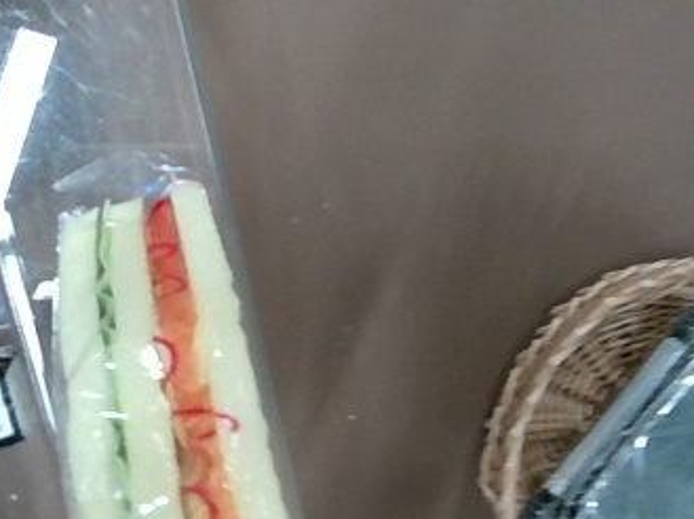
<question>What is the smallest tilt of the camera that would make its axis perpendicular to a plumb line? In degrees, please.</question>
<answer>77 degrees</answer>
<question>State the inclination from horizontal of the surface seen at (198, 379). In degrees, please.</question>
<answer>40 degrees</answer>
